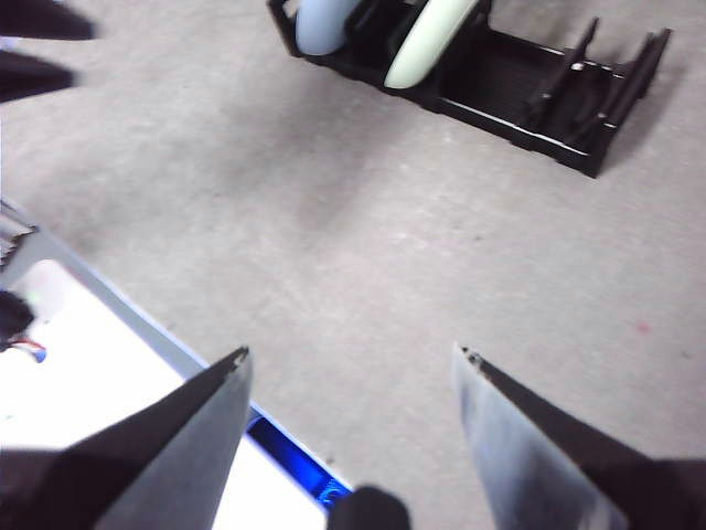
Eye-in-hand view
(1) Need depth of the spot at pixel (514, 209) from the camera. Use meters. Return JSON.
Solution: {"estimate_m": 0.489}
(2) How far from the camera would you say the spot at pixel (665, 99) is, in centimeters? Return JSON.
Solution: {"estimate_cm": 49.7}
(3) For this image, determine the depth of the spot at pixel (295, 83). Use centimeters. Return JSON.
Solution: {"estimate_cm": 61.4}
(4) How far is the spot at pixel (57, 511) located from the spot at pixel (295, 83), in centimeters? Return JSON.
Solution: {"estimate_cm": 61.5}
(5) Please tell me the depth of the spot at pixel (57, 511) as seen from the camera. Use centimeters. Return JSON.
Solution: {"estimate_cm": 5.3}
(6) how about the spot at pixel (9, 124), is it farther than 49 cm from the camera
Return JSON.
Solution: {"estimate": true}
